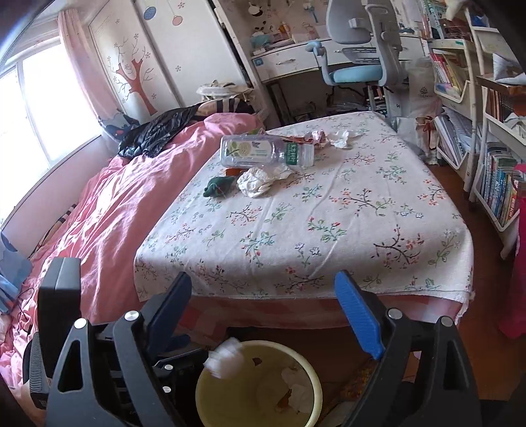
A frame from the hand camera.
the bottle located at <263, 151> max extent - 161 millimetres
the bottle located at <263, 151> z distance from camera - 320 millimetres
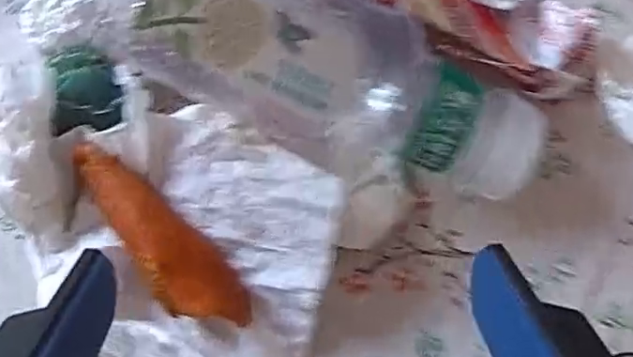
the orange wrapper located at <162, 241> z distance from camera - 182 millimetres
